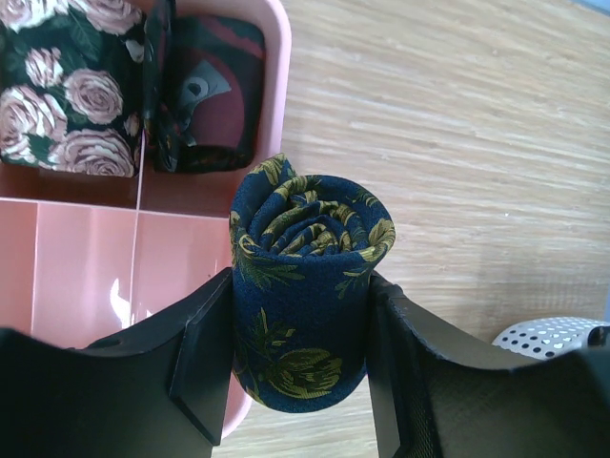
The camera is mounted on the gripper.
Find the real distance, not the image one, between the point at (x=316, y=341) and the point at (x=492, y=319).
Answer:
Around 32.7 centimetres.
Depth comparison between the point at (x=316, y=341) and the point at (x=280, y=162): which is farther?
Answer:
The point at (x=280, y=162).
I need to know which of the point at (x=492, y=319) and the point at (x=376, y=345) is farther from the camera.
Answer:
The point at (x=492, y=319).
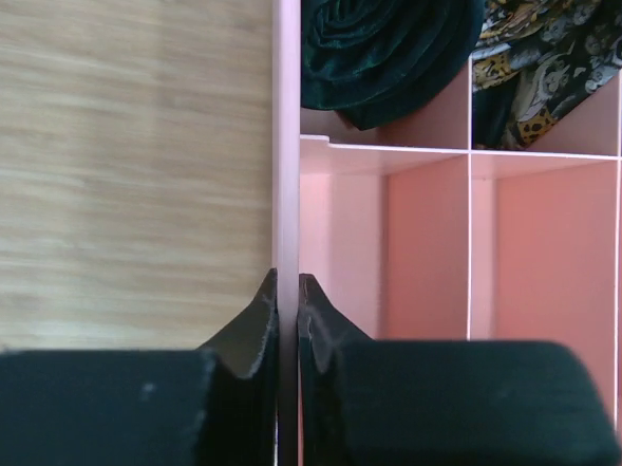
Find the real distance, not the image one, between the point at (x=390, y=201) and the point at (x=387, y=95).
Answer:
Around 5.2 centimetres.
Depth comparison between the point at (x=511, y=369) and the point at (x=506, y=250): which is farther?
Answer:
The point at (x=506, y=250).
